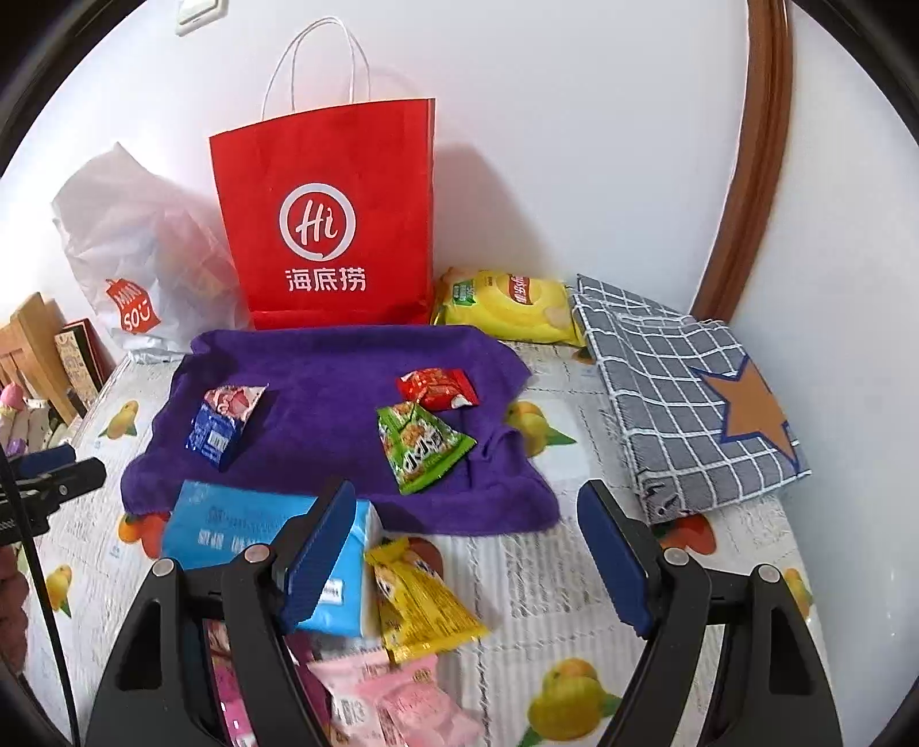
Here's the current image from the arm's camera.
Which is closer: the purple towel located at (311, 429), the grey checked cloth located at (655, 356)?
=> the purple towel
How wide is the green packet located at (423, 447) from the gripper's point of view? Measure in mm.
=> 58 mm
